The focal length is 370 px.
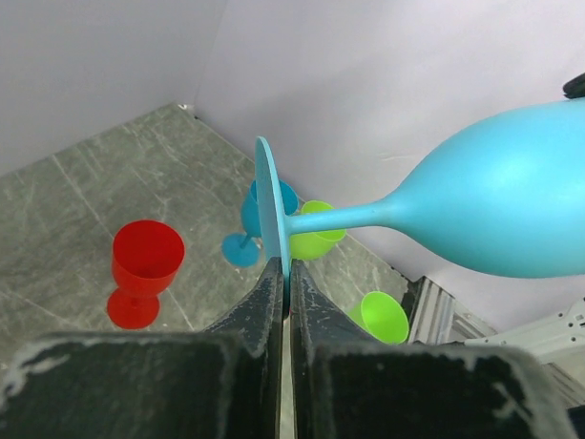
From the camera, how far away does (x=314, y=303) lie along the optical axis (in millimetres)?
96

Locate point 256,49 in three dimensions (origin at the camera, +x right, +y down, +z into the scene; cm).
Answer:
(-7.7, -36.0, 78.6)

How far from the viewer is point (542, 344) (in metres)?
0.507

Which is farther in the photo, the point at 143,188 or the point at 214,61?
the point at 214,61

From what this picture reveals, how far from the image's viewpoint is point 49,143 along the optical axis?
0.637m

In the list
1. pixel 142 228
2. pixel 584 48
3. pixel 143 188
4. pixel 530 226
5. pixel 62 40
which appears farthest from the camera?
pixel 143 188

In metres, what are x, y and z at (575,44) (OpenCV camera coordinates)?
(0.425, -0.263, 0.555)

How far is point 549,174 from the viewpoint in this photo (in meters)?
0.141

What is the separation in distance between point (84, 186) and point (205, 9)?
0.411m

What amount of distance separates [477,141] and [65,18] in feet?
1.857

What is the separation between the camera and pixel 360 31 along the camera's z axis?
678mm

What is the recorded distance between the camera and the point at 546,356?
1.652ft

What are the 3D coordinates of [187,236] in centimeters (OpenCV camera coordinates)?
(-19.1, 3.0, 67.9)

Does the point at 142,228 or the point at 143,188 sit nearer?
the point at 142,228

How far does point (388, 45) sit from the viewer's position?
2.197ft

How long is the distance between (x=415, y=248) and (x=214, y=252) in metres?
0.465

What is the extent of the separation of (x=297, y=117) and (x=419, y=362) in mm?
831

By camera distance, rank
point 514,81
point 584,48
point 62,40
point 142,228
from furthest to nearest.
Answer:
point 514,81
point 584,48
point 62,40
point 142,228

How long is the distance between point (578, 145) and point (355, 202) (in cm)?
73.8

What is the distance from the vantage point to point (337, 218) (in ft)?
0.532

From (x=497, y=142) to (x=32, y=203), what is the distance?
66.0cm

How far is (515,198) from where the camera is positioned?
142 millimetres

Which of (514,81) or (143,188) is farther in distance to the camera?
(143,188)
